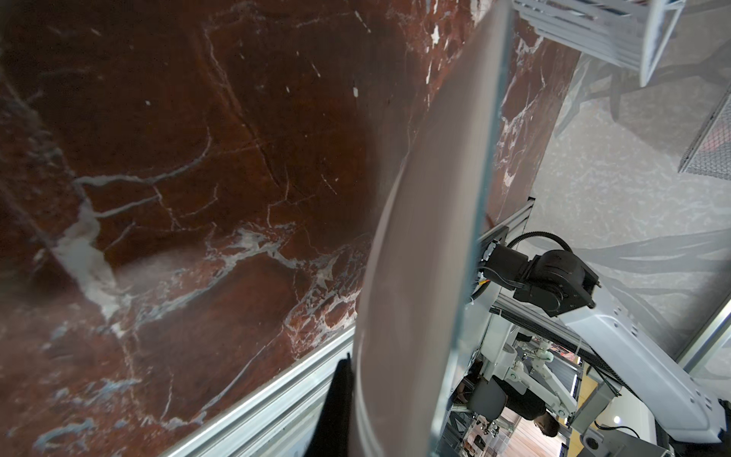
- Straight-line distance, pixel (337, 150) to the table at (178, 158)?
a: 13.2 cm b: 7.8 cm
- b: 7.8 cm
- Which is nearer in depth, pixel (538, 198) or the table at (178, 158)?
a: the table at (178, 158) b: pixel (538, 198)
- a: the table at (178, 158)
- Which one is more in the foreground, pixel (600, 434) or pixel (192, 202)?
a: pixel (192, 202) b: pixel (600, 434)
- a: pixel (192, 202)
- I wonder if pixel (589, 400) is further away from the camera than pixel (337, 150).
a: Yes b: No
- a: Yes
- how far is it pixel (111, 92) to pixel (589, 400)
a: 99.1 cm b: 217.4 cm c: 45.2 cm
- a: 99.1 cm
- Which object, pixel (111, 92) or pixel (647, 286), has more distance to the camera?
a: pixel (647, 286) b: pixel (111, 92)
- a: pixel (647, 286)
